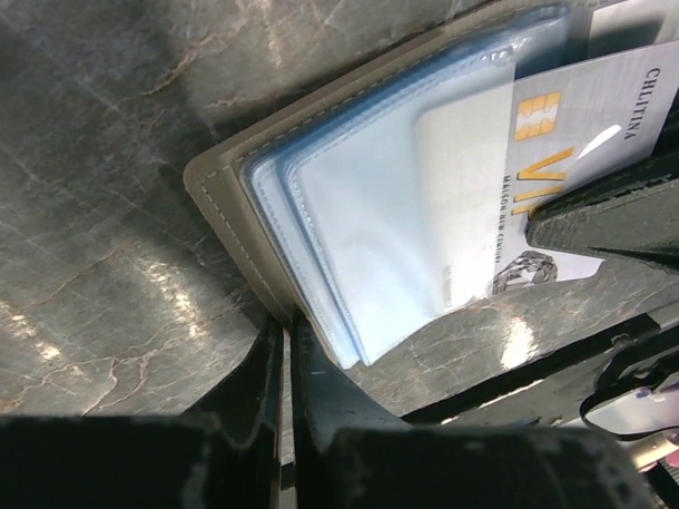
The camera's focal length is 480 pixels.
- Tell me the distance between the camera and the credit card at (593, 110).
- 10.6cm
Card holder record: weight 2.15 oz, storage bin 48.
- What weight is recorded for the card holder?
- 2.15 oz
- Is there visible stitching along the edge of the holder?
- Yes, there is.
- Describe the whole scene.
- A stitched brownish-grey card holder with clear bluish plastic sleeves lies on a dark grey marbled surface, with black gripper fingers at its lower edge. A silver card with a gold chip sticks out on the right, where another black tool or finger reaches over it. More items, including a black strap or cord, are partly visible in the lower right corner.
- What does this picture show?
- Black gripper fingers are at a brownish-grey card holder with clear bluish sleeves, with a silver VIP card partly in it, on a dark marbled surface.
